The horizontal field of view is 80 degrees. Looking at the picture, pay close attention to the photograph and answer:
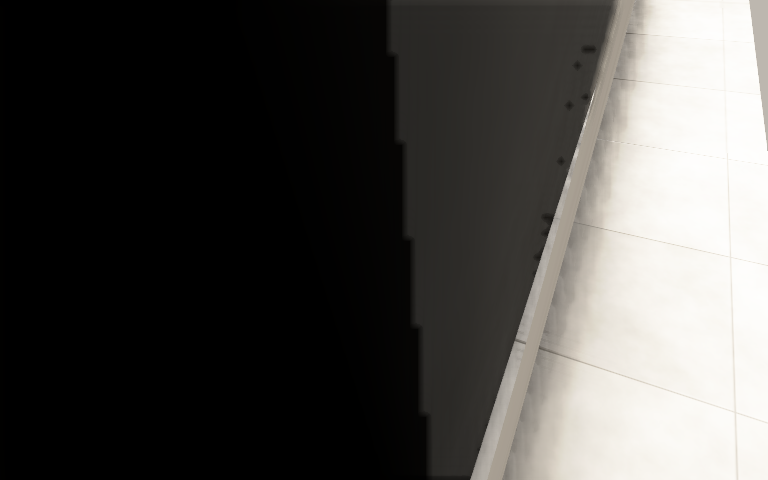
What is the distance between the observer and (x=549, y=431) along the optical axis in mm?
841

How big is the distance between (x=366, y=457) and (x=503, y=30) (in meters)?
0.194

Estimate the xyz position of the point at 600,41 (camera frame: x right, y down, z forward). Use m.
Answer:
(0.524, -0.481, 1.105)

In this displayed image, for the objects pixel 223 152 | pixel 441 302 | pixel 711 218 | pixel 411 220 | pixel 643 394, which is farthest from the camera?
pixel 711 218

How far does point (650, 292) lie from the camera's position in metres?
1.025

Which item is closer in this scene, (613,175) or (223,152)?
(223,152)

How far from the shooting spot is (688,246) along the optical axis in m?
1.104

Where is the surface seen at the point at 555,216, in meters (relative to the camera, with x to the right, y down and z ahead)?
(0.458, -0.063, 1.218)

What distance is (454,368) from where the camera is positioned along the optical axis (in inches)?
12.84

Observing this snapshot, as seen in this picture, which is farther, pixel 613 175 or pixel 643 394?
pixel 613 175

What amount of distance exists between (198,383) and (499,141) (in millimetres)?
228

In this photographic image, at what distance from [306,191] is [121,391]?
4.8cm

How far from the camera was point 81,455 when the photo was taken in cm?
6.0

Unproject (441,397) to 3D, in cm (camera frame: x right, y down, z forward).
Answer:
(3.9, 10.6, 30.7)

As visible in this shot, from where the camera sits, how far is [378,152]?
0.120m

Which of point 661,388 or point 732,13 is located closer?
point 661,388

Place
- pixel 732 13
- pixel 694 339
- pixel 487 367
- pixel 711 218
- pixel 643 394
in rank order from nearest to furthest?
pixel 487 367
pixel 643 394
pixel 694 339
pixel 711 218
pixel 732 13

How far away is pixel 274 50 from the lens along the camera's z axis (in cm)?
7.4

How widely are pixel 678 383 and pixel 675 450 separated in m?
0.135

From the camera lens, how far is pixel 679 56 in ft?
5.680

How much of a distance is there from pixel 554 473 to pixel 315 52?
0.889 meters

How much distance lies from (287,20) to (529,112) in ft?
0.994

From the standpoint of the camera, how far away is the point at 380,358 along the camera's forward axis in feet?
0.542
